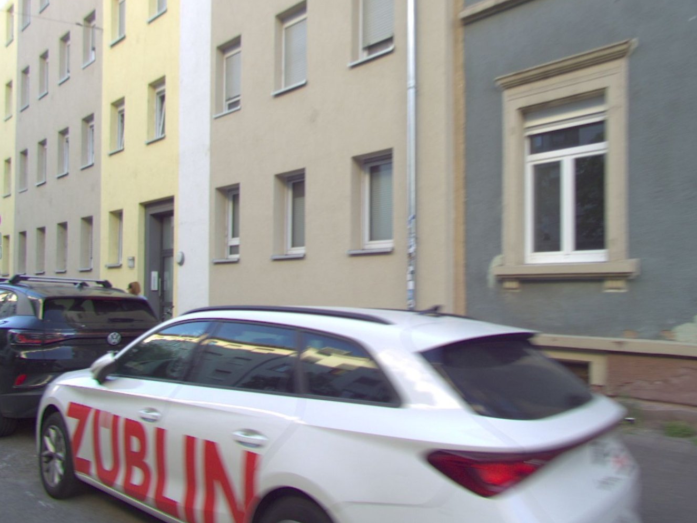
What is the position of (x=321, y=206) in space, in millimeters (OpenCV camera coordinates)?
(-421, -839, 8282)

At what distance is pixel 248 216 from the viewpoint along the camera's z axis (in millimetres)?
9544

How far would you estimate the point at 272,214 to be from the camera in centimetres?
909

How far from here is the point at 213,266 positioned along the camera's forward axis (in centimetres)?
1025

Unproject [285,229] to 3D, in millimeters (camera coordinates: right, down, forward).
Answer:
(-1095, -527, 9195)

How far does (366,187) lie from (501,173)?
88.9 inches

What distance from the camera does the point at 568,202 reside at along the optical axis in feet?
19.8

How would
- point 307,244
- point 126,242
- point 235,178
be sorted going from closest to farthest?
point 307,244
point 235,178
point 126,242

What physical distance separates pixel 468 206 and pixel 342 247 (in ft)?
6.85

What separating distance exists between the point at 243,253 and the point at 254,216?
2.25 feet

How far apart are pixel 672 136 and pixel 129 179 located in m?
11.5

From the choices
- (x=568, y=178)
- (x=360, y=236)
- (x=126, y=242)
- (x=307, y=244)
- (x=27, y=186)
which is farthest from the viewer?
(x=27, y=186)

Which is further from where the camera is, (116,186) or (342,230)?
(116,186)

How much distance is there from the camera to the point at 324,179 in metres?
8.24

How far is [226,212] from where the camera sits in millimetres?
10432

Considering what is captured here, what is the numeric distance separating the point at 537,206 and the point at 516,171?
0.50 meters

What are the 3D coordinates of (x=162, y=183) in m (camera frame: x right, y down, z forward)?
(-4.09, -1.67, 11.75)

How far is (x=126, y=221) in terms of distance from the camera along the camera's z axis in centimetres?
1292

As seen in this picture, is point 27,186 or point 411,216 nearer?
point 411,216

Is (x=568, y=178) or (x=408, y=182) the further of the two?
(x=408, y=182)

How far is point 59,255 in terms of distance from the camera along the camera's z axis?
1604cm

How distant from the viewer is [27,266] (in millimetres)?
18209

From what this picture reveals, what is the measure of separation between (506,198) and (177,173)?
7.57m
